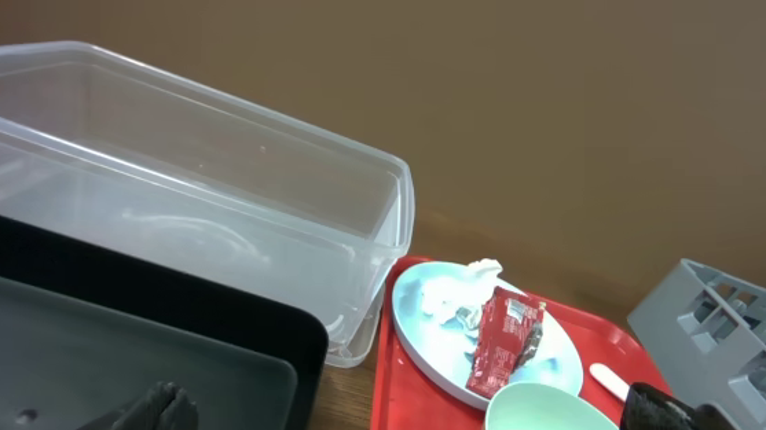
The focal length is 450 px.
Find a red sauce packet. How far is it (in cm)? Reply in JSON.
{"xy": [513, 309], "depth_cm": 40.1}
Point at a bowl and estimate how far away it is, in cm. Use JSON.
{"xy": [543, 427], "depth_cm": 31.9}
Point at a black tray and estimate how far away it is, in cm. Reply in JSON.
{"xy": [95, 323], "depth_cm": 27.7}
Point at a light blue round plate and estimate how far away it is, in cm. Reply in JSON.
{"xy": [438, 344], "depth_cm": 38.5}
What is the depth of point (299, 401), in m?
0.28
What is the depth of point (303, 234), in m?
0.28
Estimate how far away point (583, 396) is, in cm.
40.5
